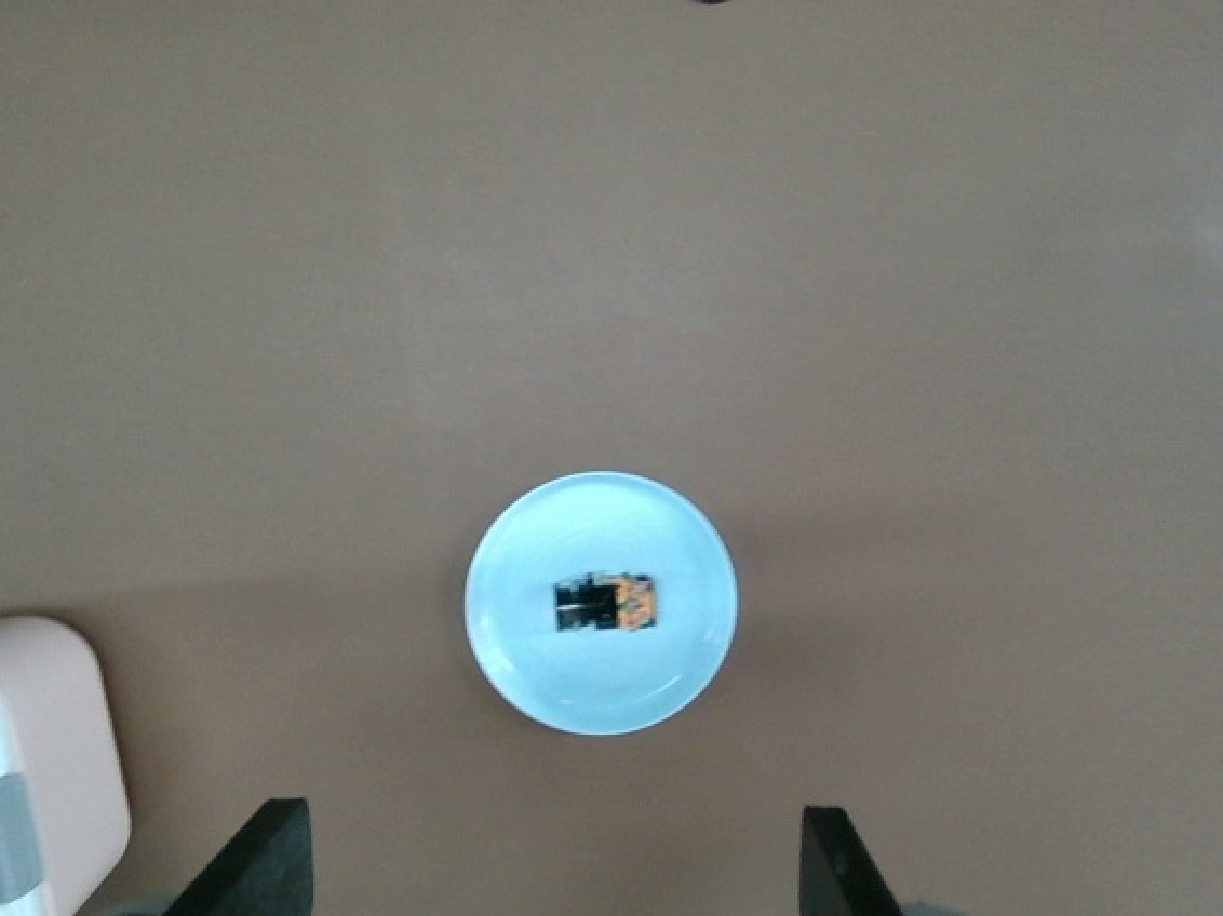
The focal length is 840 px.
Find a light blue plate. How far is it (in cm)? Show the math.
Location: (586, 681)
Endpoints: (465, 602), (735, 602)
Size in the image = 735 - 465 = 270 px
Physical size ≈ 18.5 cm
Distance from the camera = focal length × physical size / size in the image = 840 × 18.5 / 270 = 57.6 cm
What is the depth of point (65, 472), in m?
0.56
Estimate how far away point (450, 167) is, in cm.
55.0
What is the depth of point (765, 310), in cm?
57.0
